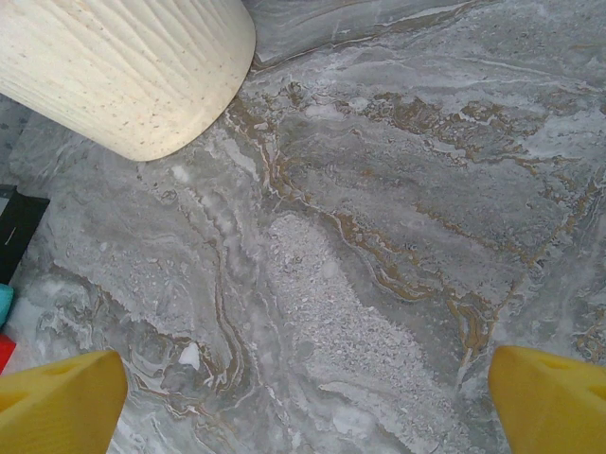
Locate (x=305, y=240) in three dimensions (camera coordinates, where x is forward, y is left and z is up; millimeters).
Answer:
(268, -1, -10)

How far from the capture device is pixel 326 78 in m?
0.320

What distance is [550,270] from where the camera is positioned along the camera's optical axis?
7.46 inches

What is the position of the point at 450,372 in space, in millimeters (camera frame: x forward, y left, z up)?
(194, -77, -77)

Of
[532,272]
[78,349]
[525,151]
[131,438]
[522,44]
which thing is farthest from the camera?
[78,349]

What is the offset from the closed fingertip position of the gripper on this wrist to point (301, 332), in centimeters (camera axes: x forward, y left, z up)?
(14.9, 0.3, -3.4)

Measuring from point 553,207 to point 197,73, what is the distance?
295 mm

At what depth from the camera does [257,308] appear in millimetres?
266

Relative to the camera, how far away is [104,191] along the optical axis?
42.2 centimetres

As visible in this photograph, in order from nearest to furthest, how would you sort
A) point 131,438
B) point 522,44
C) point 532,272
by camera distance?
point 532,272, point 522,44, point 131,438

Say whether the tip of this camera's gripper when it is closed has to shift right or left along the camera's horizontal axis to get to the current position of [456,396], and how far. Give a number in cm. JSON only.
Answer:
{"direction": "right", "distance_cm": 7.7}

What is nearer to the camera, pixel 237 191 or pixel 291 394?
pixel 291 394

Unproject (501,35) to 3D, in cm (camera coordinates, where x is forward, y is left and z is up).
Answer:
(25.5, -13.7, 13.4)

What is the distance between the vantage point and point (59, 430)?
71 millimetres

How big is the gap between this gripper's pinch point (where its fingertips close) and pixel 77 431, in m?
0.052

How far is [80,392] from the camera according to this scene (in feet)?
0.252

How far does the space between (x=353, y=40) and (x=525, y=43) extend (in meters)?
0.137

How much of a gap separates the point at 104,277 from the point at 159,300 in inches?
3.46

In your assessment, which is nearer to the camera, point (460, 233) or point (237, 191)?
point (460, 233)

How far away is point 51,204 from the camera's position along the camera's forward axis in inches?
18.49

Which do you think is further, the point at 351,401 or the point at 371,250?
the point at 371,250

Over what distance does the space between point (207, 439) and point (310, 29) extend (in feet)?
1.177

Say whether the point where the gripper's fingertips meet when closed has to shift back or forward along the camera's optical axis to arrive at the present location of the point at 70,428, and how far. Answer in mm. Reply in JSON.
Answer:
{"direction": "back", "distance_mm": 19}

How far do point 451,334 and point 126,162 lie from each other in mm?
386

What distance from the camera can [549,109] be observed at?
22.1 cm

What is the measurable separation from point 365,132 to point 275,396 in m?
0.196

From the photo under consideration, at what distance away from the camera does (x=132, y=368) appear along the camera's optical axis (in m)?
0.301
